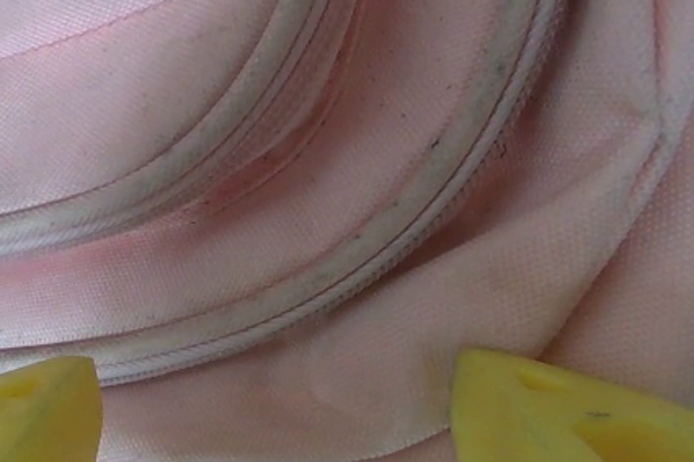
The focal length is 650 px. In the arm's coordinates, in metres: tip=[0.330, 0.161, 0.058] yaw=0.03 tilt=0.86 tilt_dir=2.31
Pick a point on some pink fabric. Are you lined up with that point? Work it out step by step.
Pink fabric: pixel (278, 404)
Spot straight below the gripper: (308, 376)
Error right in the image ≈ -0.005 m
Error up in the image ≈ -0.005 m
Image right, in the arm's axes = (cos(yaw), sin(yaw)) = (cos(0.03), sin(0.03)) = (1.000, 0.030)
Image up, in the arm's axes = (-sin(yaw), cos(yaw)) = (-0.030, 1.000)
Move = error right · image right + error up · image up = -0.005 · (1.000, 0.030) + (-0.005) · (-0.030, 1.000) = (-0.005, -0.005) m
Goal = tip + move = (0.330, 0.161) + (-0.005, -0.005) = (0.325, 0.156) m
Distance to move = √((-0.005)² + (-0.005)²) = 0.007 m
Lined up (within 0.02 m)? 0.007 < 0.02, so yes
